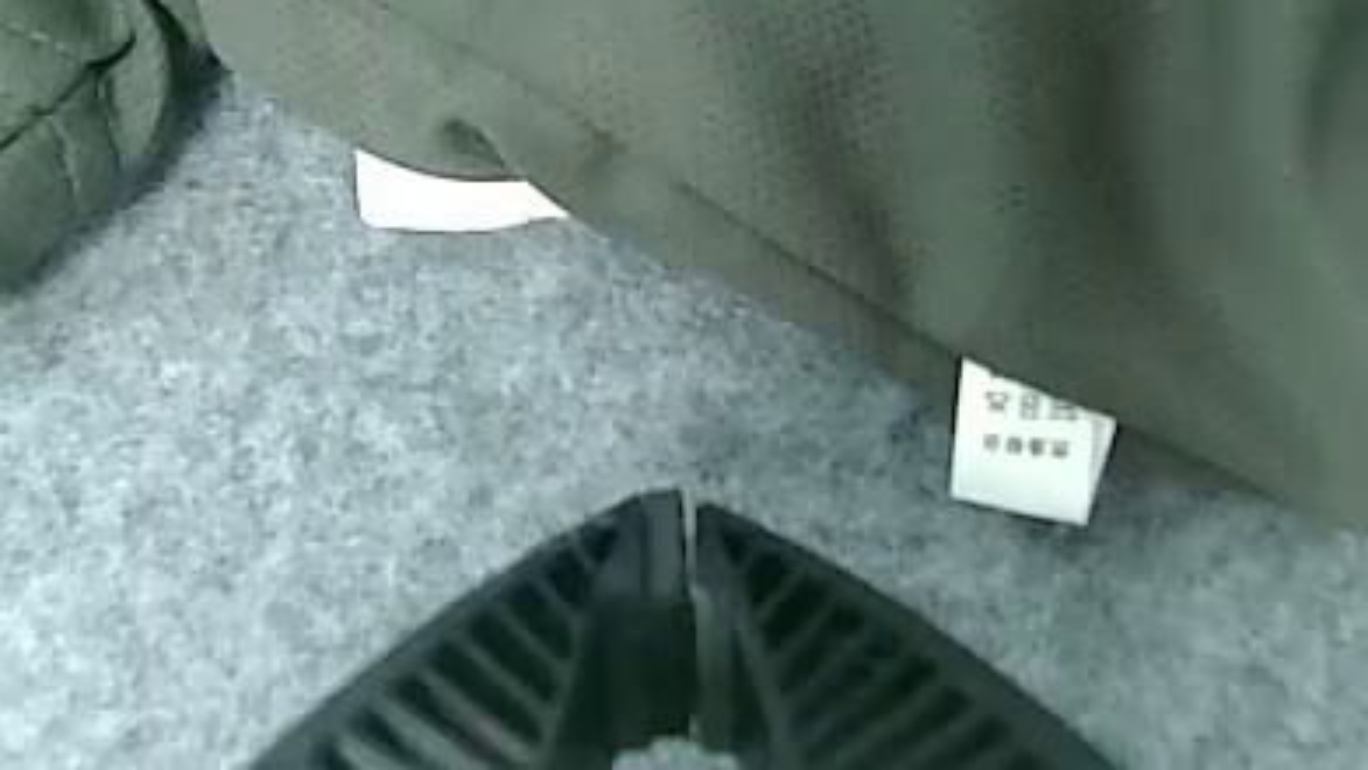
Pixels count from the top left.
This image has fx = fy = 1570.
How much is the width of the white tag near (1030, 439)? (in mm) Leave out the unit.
16

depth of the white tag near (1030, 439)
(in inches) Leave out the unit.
6.1

